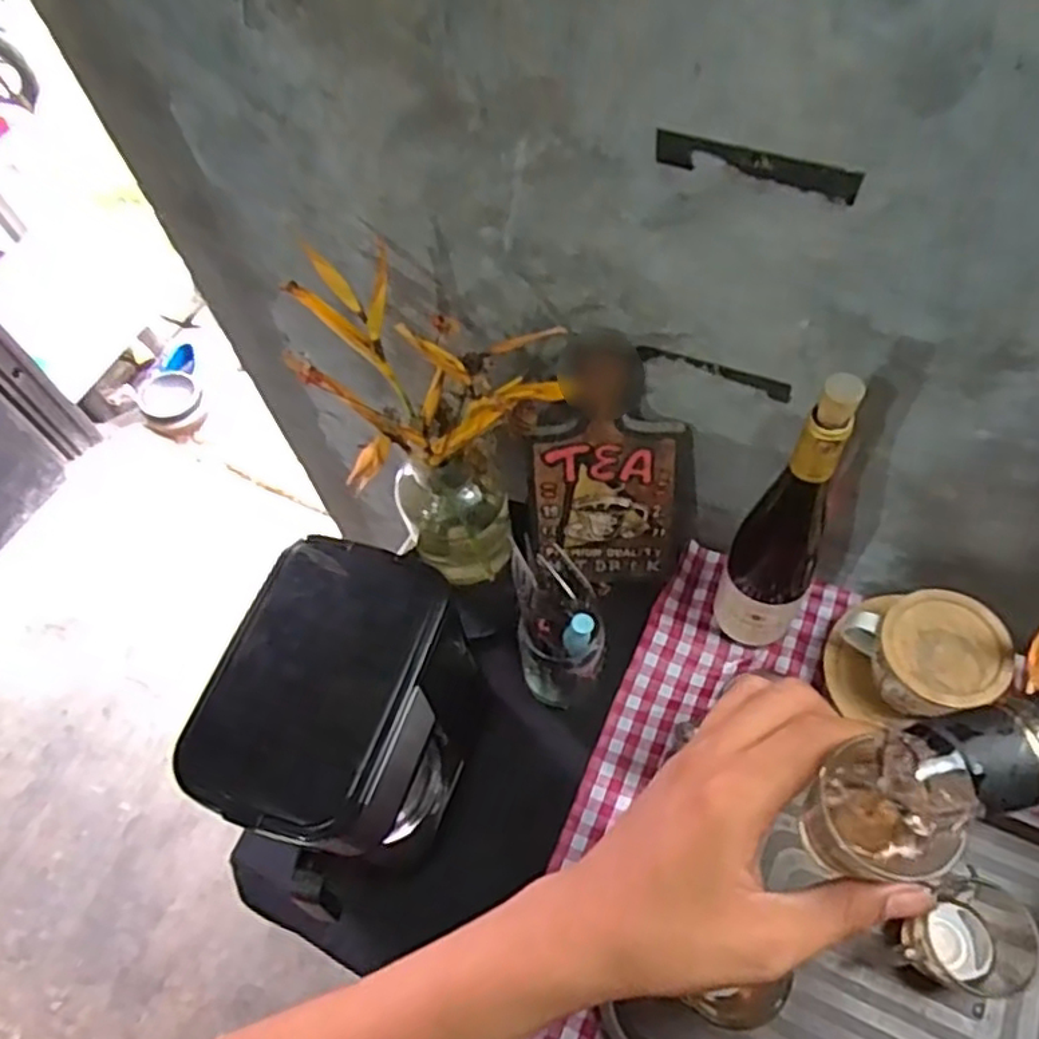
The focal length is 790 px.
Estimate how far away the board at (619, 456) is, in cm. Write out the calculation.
Endpoints: (605, 330), (604, 590)
Actual size ≈ 23.9 cm
Apparent size = √((605 - 604)² + (590 - 330)²) = 260 px
Depth = focal length · actual size / apparent size = 790 · 23.9 / 260 = 72.6 cm
